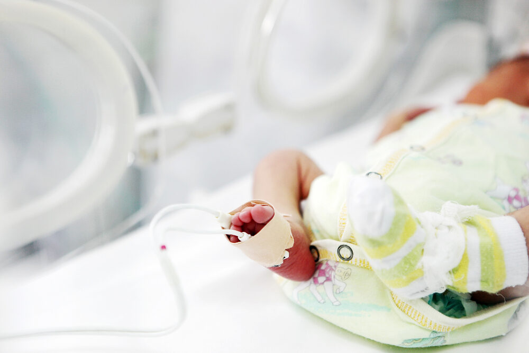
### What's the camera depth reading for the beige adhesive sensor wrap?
approx. 358 millimetres

